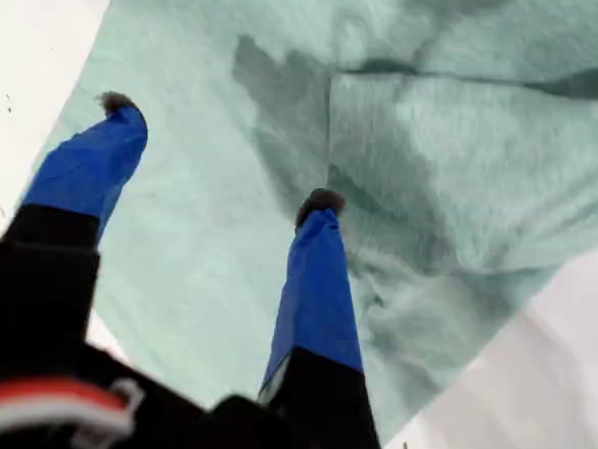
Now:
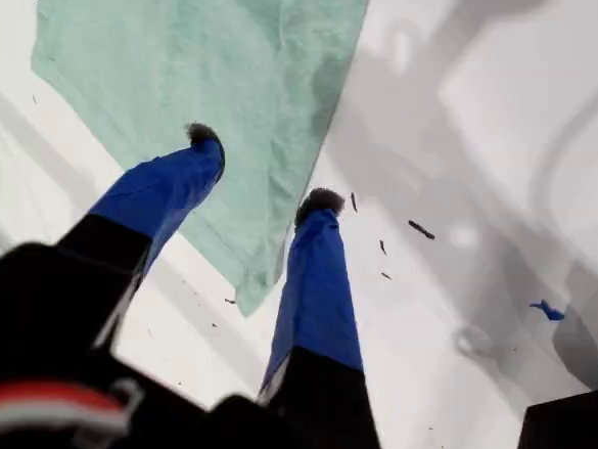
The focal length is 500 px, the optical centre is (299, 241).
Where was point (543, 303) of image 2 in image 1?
out of view
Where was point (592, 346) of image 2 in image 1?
out of view
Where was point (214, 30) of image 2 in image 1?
[249, 241]
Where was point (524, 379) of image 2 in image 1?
out of view
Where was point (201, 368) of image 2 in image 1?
out of view
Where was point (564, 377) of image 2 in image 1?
out of view
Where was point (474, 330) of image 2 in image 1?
out of view
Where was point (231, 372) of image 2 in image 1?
out of view
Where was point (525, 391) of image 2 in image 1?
out of view
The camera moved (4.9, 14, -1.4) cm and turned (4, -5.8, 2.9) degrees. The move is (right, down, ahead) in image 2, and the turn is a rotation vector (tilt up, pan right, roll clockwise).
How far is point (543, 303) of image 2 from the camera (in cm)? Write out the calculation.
Same point in image 1: out of view, so can't triangulate
Estimated depth ≈ 25.2 cm
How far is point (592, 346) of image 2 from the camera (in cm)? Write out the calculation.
Same point in image 1: out of view, so can't triangulate
Estimated depth ≈ 24.7 cm
